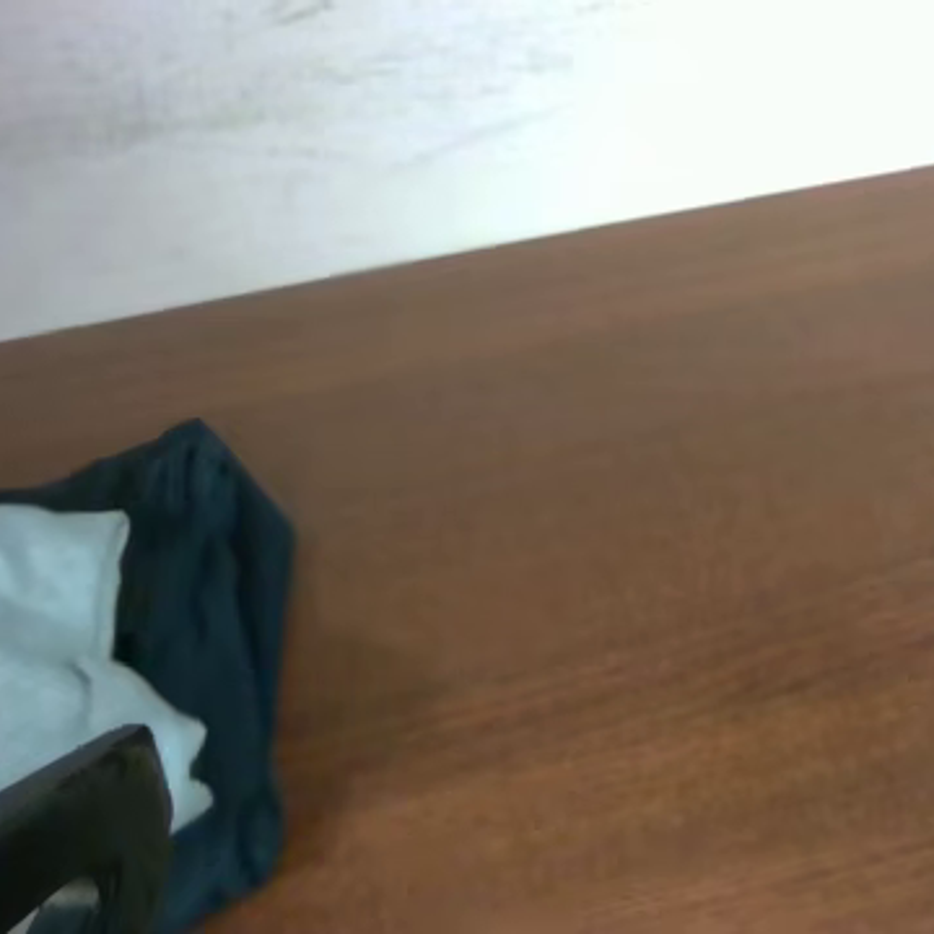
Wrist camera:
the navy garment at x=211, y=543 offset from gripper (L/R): 14.7 centimetres left.
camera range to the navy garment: 33.4 centimetres.
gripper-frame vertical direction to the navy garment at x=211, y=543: Down.
